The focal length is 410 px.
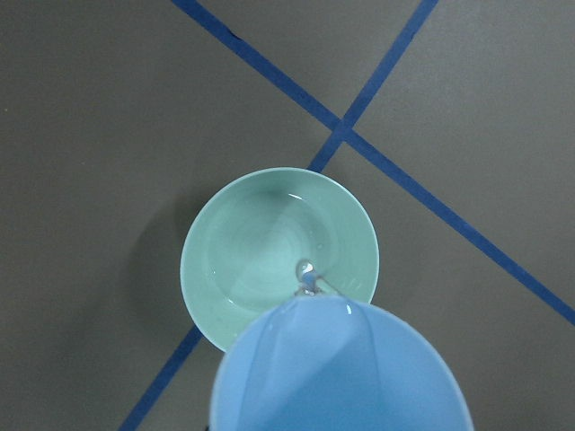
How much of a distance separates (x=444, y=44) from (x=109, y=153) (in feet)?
0.792

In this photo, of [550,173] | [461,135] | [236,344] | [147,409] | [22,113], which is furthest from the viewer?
[550,173]

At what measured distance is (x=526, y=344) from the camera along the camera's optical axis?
1.122 ft

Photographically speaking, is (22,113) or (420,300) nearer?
(22,113)

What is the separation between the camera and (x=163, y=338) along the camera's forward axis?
0.278 meters

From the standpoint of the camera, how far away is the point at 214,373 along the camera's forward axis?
288 millimetres

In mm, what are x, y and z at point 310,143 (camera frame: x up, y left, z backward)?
(49, -16, -284)

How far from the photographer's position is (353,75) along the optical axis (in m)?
0.285

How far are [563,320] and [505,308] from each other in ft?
0.197

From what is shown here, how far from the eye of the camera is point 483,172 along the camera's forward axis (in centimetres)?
31.5

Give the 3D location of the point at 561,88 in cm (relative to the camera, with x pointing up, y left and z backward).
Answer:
(9.8, -21.2, -32.1)

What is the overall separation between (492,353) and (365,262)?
159mm

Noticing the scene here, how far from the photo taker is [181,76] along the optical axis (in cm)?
26.1

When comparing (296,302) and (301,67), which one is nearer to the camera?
(296,302)

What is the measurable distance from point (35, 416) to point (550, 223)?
1.311 ft

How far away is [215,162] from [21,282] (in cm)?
14.0

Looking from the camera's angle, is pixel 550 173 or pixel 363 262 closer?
pixel 363 262

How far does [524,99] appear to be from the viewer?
31.5 centimetres

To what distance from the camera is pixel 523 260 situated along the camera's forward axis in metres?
0.332

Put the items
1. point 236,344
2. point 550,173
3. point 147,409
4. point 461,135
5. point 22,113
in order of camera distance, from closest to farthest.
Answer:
point 236,344 < point 22,113 < point 147,409 < point 461,135 < point 550,173

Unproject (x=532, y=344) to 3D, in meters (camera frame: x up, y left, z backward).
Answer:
(-0.108, -0.203, -0.343)

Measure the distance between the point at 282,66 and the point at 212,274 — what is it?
145 mm

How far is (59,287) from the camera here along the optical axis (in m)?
0.260
